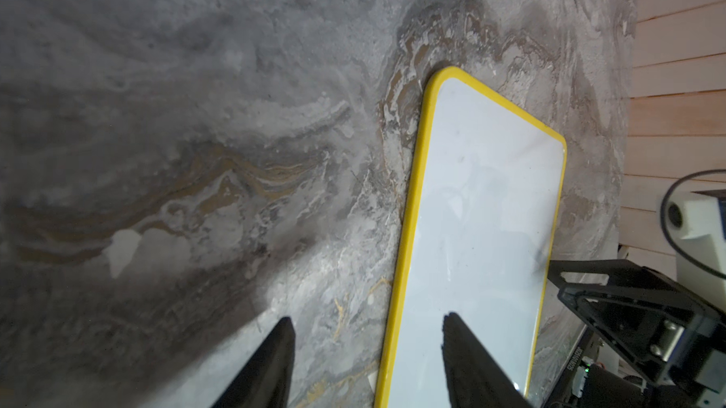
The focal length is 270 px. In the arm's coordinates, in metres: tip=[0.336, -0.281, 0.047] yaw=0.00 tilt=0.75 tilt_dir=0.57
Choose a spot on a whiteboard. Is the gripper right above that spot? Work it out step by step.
Whiteboard: pixel (487, 171)
Spot straight below the gripper: (325, 288)
Offset right in the image ≈ 0.128 m
Offset up in the image ≈ 0.041 m
Image right, in the arm's axes = (cos(yaw), sin(yaw)) = (cos(0.00), sin(0.00)) = (1.000, 0.000)
Image up, in the arm's axes = (-sin(yaw), cos(yaw)) = (0.000, 1.000)
Move = offset right × image right + offset up × image up = 0.128 × (1.000, 0.000) + 0.041 × (0.000, 1.000) = (0.128, 0.041) m
New position = tip + move = (0.336, -0.281) + (0.128, 0.041) = (0.464, -0.240) m
Length of the move = √(0.128² + 0.041²) = 0.134 m
Lined up (within 0.02 m)? 0.134 ≥ 0.02, so no
